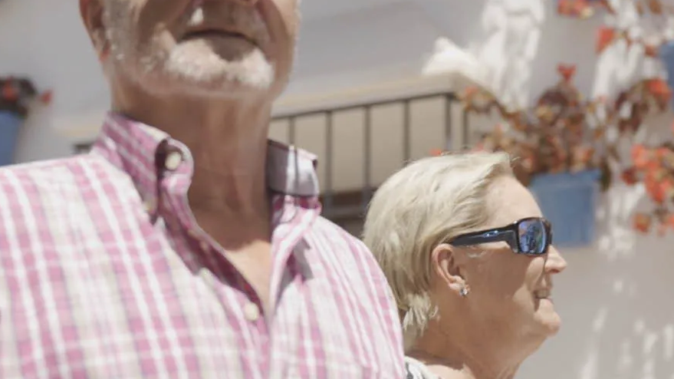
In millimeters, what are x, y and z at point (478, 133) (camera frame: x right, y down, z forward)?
(567, -227, 5736)

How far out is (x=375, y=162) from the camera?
636cm

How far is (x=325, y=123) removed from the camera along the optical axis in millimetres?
6481

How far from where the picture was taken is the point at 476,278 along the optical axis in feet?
8.45

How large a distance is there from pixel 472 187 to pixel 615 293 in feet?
9.56

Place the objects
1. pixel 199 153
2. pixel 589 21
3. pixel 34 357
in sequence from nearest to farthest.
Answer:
pixel 34 357, pixel 199 153, pixel 589 21

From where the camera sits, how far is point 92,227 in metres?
1.50

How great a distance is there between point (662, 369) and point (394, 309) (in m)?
3.65

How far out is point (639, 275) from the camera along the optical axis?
531 cm

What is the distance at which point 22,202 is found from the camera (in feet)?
4.90

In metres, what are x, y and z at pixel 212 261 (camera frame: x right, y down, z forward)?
(-0.13, 0.08, 1.52)

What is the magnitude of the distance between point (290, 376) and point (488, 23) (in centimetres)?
450

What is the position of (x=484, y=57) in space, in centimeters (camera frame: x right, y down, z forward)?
(60, -54, 583)

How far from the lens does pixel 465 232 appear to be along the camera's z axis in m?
2.56

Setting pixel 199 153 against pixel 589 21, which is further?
pixel 589 21

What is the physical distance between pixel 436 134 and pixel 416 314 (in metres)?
3.63

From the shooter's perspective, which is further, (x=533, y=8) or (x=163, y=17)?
(x=533, y=8)

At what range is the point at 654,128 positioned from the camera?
5420 mm

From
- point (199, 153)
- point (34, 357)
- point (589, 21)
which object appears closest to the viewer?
point (34, 357)

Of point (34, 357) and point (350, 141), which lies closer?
point (34, 357)

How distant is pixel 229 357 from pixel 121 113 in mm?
347

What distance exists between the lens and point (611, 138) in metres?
5.48

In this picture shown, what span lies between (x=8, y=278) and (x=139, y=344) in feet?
0.48
